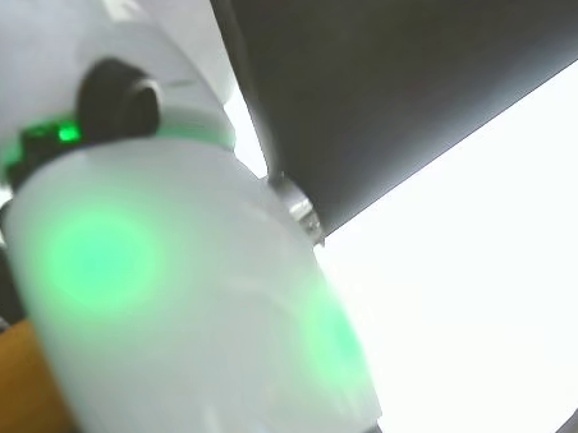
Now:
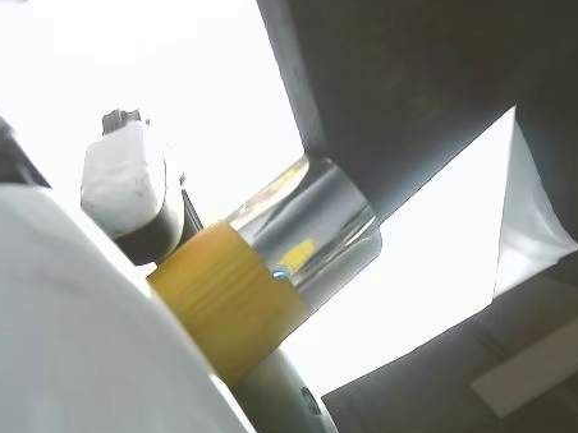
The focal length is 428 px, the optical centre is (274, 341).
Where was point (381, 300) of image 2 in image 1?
[489, 420]
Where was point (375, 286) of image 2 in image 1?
[484, 405]
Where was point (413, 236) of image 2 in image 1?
[521, 347]
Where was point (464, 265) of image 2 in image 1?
[560, 370]
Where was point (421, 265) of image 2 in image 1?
[525, 376]
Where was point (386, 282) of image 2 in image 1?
[494, 399]
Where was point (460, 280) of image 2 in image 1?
[556, 386]
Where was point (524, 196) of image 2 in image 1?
out of view
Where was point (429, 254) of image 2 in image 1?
[532, 364]
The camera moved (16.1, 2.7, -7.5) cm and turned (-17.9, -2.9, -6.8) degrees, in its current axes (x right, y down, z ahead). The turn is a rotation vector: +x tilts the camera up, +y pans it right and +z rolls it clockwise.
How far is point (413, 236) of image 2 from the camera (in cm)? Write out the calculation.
Match in image 1: (521, 347)
Lens distortion: too large to triangulate
Depth by eye ≈ 57.8 cm
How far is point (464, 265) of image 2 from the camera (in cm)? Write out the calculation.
Match in image 1: (560, 370)
Lens distortion: too large to triangulate
Depth by eye ≈ 66.1 cm
